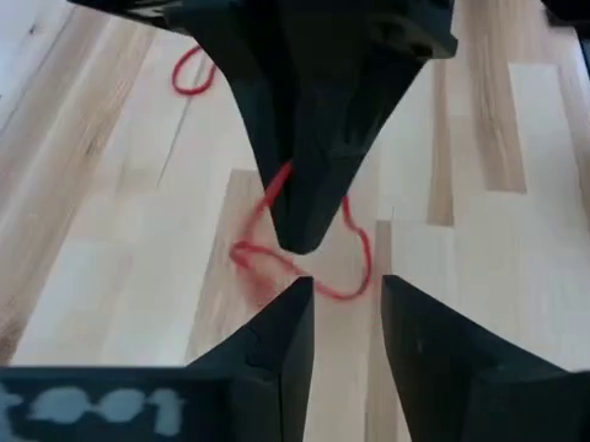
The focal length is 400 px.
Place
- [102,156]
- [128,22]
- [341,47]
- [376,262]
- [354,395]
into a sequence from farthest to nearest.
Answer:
[128,22]
[102,156]
[376,262]
[354,395]
[341,47]

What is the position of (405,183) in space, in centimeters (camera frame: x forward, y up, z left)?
(23.5, 2.2, -6.6)

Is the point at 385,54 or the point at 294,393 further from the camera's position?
the point at 385,54

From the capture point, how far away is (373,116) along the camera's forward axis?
0.121 m

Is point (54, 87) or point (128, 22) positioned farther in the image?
point (128, 22)

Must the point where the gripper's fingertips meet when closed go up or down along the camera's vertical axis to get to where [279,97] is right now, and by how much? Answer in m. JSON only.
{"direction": "up", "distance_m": 0.057}

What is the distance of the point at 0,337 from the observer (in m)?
0.210

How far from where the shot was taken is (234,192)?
24.1cm

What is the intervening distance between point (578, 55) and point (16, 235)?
389mm

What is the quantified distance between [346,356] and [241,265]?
0.239ft

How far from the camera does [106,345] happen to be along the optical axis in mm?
204

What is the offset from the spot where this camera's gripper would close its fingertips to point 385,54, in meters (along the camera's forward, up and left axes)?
(0.005, 0.068, -0.010)

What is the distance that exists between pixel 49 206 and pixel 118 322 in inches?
3.59

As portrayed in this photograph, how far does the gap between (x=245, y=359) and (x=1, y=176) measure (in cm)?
27.0

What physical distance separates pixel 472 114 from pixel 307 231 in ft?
0.611

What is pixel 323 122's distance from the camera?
0.355 ft

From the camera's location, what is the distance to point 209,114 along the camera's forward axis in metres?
0.271

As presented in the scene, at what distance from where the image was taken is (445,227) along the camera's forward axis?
0.720 ft

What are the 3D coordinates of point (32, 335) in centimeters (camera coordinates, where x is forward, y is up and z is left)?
(20.9, -5.9, 13.5)

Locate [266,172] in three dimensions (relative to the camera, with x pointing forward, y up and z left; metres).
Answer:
(0.126, 0.015, 0.009)

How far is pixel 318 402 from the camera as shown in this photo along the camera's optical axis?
0.601 ft

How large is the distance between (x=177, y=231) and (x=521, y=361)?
201mm

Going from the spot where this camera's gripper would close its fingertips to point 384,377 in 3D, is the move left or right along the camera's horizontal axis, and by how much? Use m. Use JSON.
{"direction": "right", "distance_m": 0.027}

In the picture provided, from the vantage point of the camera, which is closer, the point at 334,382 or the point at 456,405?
the point at 456,405

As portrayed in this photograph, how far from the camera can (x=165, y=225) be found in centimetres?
23.4

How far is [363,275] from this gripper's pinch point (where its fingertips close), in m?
0.104

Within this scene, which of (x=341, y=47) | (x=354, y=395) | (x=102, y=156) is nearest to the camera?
(x=341, y=47)
